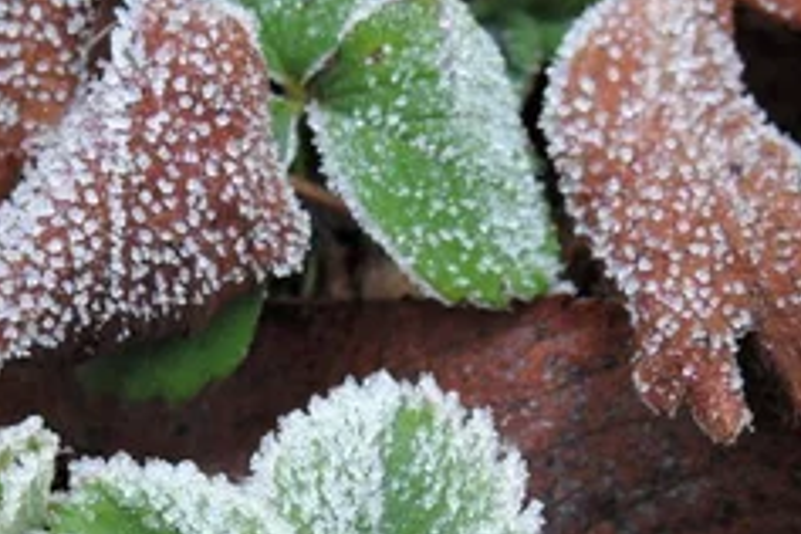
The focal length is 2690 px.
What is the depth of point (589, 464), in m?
0.257
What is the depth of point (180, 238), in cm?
24.9
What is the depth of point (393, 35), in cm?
25.6
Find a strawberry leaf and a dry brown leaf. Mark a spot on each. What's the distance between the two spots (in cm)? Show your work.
Strawberry leaf: at (434, 150), depth ≈ 25.5 cm
Dry brown leaf: at (704, 207), depth ≈ 25.4 cm
Gap across the image ≈ 2.6 cm
Depth gap = 25.5 - 25.4 = 0.1 cm
Distance = sqrt(gap across the image^2 + depth gap^2) = sqrt(2.6^2 + 0.1^2) = 2.6 cm
